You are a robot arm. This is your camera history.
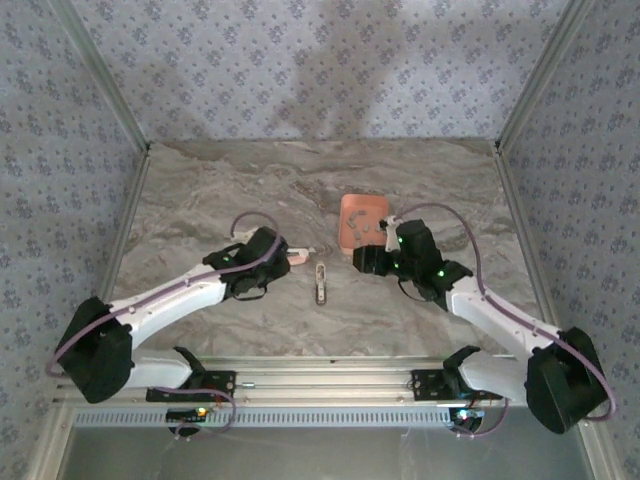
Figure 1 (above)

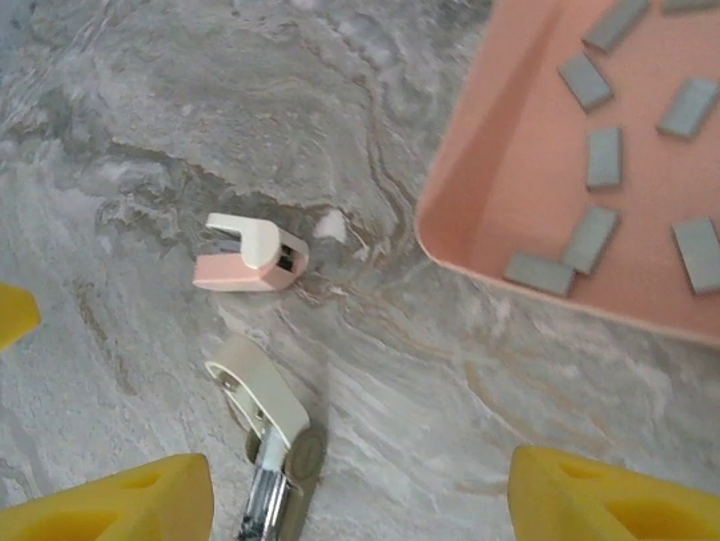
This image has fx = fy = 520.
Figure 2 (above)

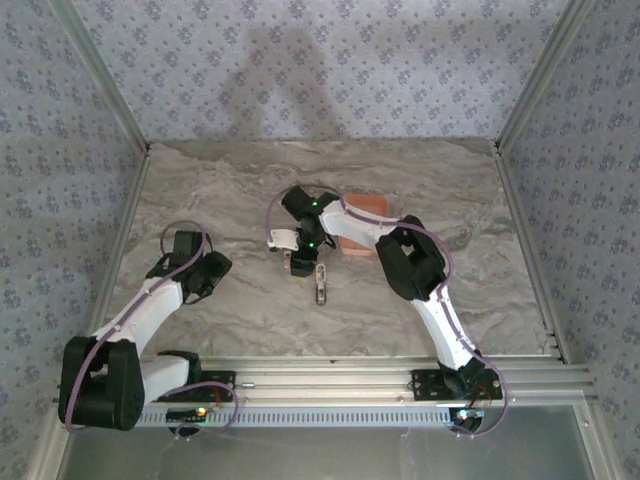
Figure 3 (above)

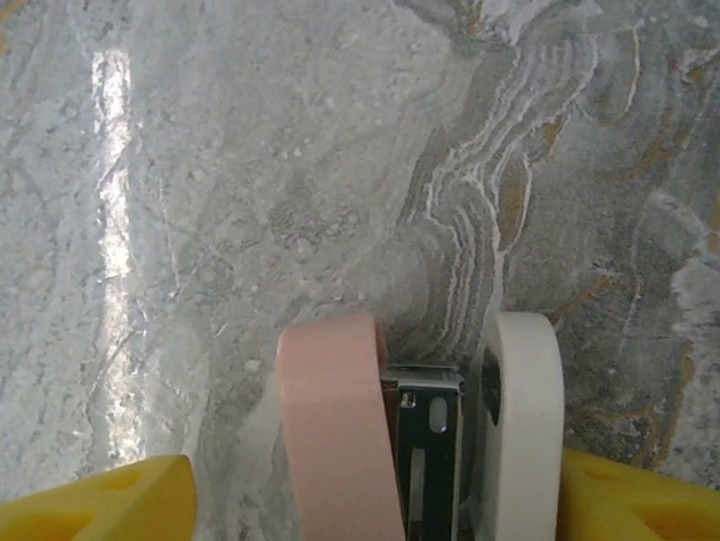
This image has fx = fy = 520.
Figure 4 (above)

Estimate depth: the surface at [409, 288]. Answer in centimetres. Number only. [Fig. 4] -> 9.7
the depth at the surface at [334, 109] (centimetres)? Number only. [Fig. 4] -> 9.6
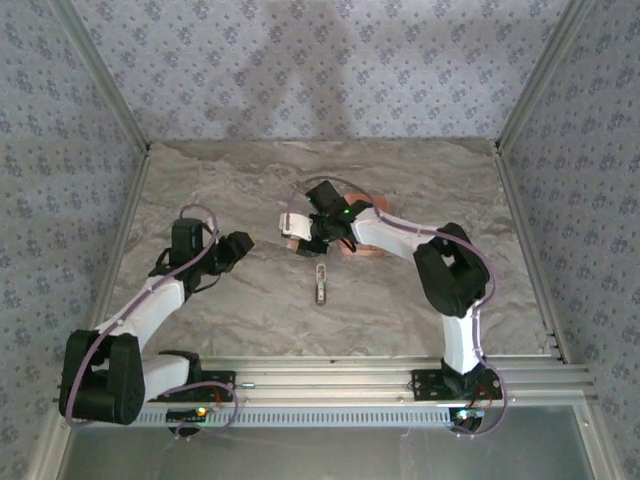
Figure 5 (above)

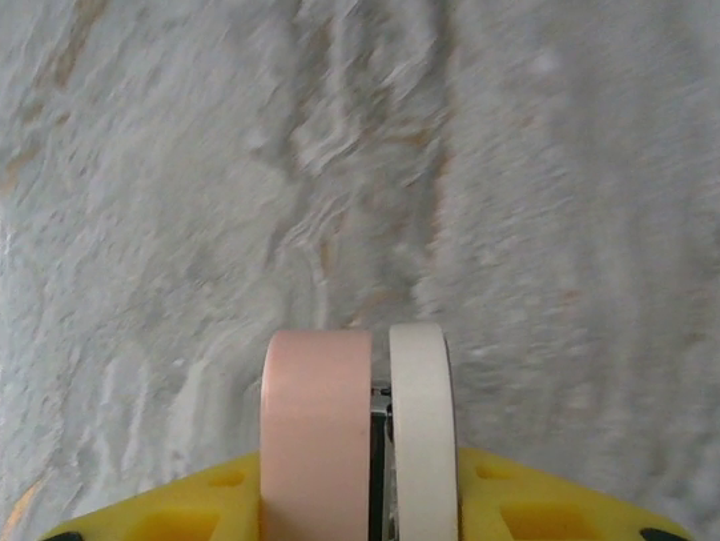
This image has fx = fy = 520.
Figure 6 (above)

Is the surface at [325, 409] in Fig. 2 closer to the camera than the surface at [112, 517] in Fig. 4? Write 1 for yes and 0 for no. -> 0
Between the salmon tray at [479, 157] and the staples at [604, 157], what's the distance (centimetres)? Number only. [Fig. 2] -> 5.0
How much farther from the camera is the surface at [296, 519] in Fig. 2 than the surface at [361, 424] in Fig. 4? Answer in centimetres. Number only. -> 15.9
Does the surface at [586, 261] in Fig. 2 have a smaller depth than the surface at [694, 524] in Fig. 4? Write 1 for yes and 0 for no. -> 0
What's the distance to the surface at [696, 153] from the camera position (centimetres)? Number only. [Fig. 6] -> 20.4
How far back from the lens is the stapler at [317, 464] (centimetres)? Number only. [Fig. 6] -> 7.1
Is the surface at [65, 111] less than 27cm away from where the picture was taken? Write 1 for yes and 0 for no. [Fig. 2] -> 0
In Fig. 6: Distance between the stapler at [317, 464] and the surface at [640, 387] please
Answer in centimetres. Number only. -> 15.1
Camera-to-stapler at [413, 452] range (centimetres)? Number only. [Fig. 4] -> 7.8
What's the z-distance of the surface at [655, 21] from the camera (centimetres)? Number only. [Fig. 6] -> 21.4
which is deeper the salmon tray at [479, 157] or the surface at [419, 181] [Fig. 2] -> surface at [419, 181]
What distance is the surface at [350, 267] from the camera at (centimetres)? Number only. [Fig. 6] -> 17.3
